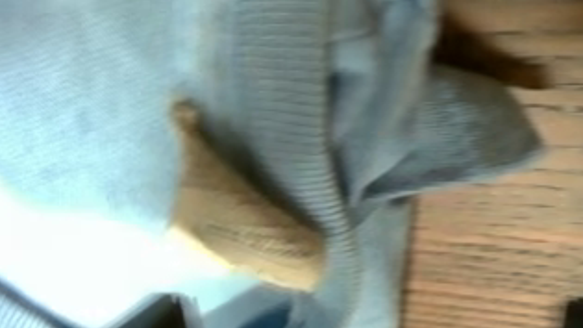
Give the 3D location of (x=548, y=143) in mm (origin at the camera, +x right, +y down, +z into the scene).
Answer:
(58, -4, 129)

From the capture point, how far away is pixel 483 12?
0.117m

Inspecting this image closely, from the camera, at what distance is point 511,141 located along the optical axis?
118 mm

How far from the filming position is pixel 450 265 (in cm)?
16.2

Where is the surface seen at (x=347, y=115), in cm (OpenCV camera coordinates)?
(1.0, -0.9, 10.8)

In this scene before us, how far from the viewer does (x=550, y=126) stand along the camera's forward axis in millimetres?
126

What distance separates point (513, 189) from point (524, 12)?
46 millimetres

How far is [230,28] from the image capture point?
98 mm

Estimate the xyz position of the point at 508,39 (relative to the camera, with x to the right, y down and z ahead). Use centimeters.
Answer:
(4.5, -2.6, 11.8)

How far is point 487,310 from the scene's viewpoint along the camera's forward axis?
16.7 centimetres

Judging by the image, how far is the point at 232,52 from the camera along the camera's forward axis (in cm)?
10.0

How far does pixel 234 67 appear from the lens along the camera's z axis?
0.329 ft

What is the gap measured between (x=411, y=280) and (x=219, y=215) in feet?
0.280

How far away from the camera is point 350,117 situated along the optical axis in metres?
0.108
